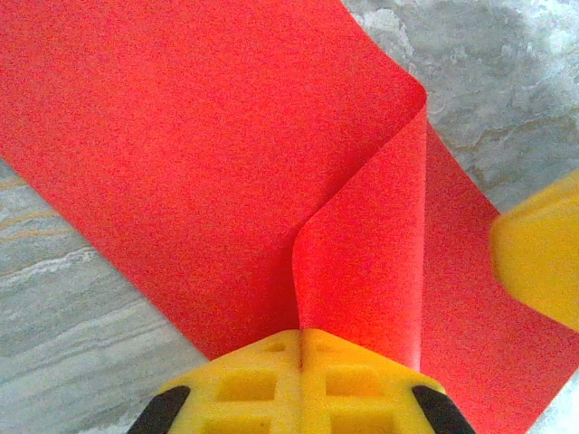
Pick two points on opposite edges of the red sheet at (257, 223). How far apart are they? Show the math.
True size ≈ 9.8 cm
Opposite edges: (167, 317), (404, 73)
Size in pixels = √((404 − 167)² + (317 − 73)²) = 340 px
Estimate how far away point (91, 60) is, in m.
0.082
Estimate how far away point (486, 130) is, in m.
0.121
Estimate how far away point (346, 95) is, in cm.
10.3
